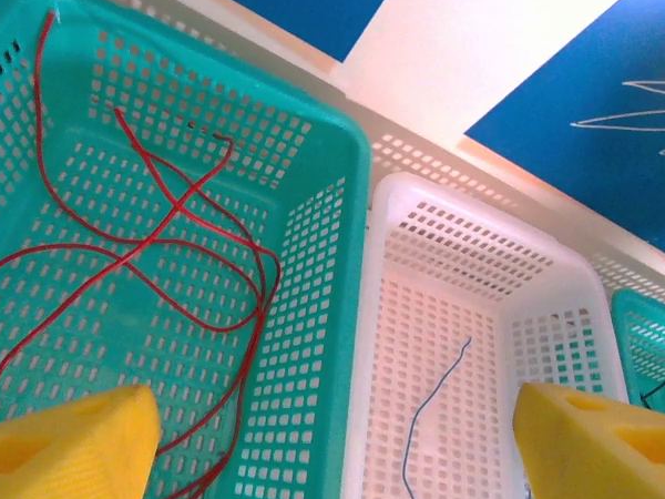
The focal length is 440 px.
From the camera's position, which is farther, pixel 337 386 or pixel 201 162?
pixel 201 162

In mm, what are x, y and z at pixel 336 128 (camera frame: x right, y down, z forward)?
(3, -97, 348)

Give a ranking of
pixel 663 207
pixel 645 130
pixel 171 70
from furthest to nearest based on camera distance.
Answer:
pixel 663 207
pixel 645 130
pixel 171 70

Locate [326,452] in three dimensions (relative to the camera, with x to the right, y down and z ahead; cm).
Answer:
(-0.3, 11.1, 23.9)

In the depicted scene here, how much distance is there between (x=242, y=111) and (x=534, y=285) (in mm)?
333

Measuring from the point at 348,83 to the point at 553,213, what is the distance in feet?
0.825

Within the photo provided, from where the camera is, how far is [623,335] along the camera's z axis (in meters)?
0.414

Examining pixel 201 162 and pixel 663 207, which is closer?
pixel 201 162

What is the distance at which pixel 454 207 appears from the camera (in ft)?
1.246

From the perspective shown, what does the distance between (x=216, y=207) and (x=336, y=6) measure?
0.186m

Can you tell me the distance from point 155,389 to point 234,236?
132 mm

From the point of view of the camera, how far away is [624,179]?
39.2 centimetres

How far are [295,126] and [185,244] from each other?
0.426 ft

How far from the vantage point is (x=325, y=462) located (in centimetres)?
23.7

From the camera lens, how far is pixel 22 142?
0.297 meters

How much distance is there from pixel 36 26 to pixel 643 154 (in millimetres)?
467

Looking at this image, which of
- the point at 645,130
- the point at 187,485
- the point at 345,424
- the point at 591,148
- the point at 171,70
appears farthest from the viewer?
the point at 591,148

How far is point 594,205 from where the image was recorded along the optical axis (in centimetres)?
42.8

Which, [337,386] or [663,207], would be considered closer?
[337,386]

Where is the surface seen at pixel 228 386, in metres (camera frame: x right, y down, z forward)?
(-0.078, 0.102, 0.326)

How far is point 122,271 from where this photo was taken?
12.70 inches

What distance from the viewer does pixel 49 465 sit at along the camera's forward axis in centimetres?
6.4

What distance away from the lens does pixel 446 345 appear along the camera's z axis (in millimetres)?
435
